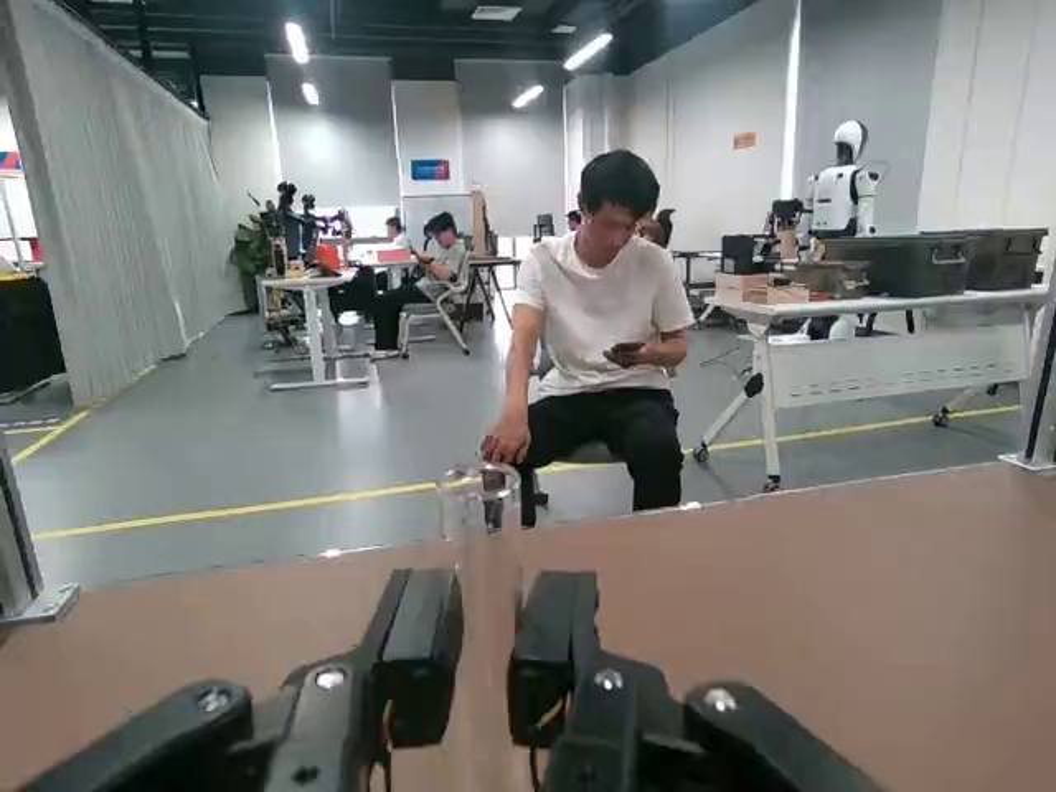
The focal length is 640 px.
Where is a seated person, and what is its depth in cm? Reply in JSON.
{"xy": [598, 329], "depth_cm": 163.8}
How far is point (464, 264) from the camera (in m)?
5.18
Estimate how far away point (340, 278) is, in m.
4.18
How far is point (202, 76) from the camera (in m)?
6.03
